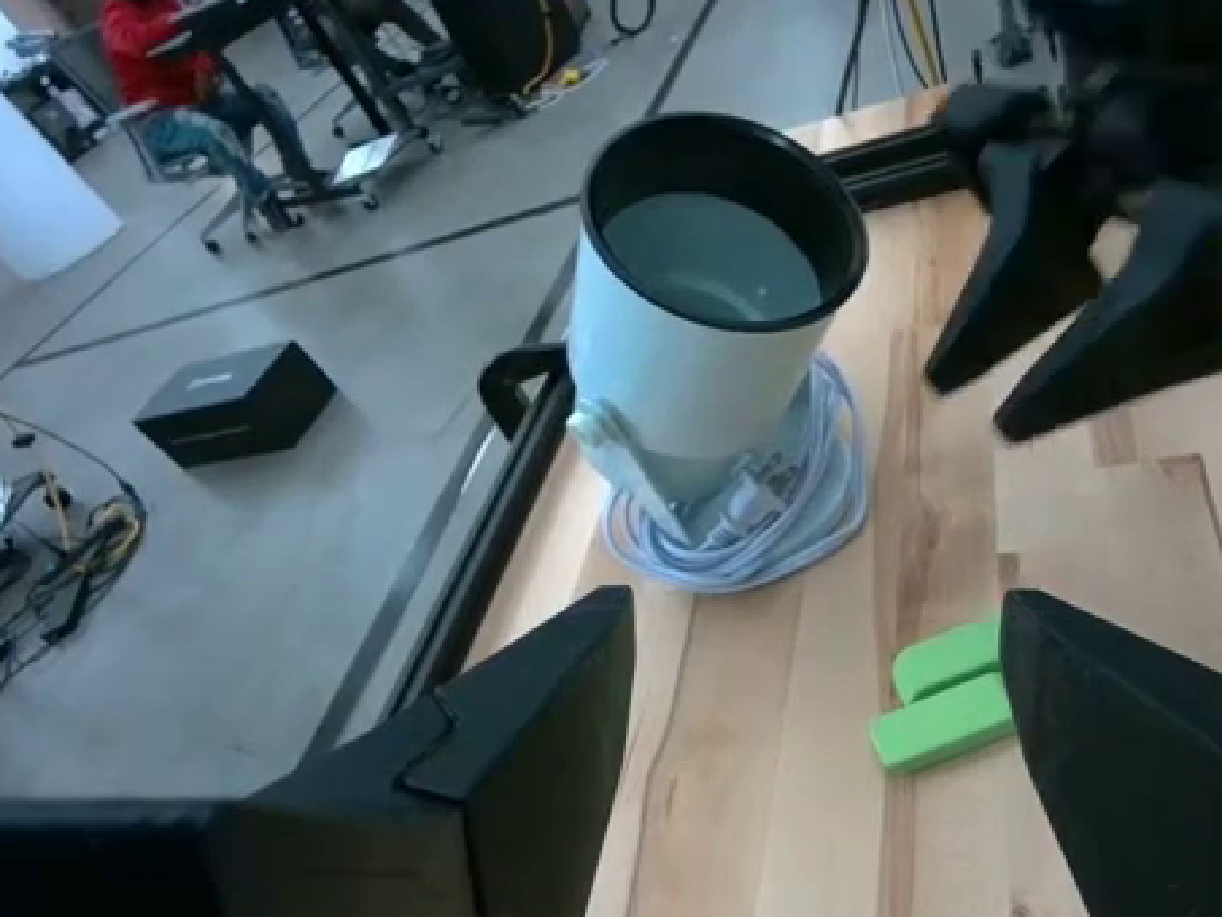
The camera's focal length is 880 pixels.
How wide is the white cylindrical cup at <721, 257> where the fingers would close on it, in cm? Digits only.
9.6

